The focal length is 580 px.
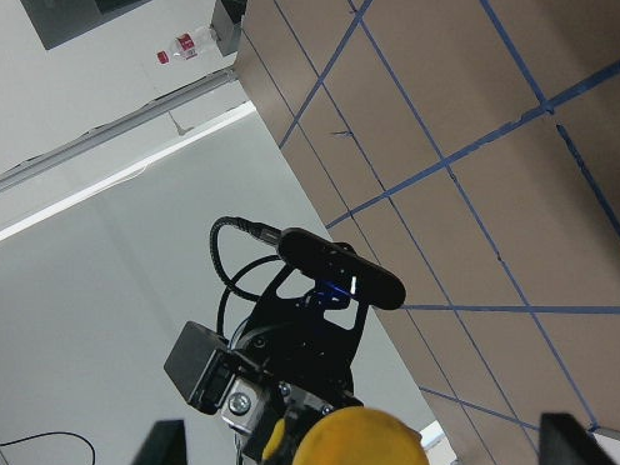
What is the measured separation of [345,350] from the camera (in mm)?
351

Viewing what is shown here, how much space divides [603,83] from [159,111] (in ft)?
3.695

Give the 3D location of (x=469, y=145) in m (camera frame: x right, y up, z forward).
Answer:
(0.205, 0.112, 0.742)

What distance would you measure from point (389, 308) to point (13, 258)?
2.475 metres

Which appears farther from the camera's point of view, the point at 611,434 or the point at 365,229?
the point at 365,229

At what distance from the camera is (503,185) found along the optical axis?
0.722 metres

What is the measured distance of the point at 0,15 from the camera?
2536 mm

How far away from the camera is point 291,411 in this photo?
281 millimetres

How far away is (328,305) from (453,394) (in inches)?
40.89

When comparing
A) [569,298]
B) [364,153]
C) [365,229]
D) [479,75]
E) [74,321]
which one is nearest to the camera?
[479,75]

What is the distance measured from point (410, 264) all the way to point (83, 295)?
5.959 ft

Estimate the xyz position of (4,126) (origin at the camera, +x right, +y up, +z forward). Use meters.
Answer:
(-1.306, 0.452, 2.486)

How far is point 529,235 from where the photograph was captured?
0.728 metres

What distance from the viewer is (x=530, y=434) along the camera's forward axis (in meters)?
1.042

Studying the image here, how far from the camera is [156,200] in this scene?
2.608 m

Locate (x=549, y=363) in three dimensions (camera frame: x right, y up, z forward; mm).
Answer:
(350, -191, 851)

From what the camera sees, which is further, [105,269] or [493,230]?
[105,269]

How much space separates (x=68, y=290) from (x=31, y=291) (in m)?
0.144

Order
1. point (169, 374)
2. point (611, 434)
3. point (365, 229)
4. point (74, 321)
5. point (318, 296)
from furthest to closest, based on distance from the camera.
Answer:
1. point (74, 321)
2. point (365, 229)
3. point (611, 434)
4. point (318, 296)
5. point (169, 374)

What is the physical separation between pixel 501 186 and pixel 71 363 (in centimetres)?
222.1

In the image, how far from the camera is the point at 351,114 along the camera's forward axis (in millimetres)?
1008

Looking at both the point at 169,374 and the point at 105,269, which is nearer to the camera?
the point at 169,374

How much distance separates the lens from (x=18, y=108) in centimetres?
250.7
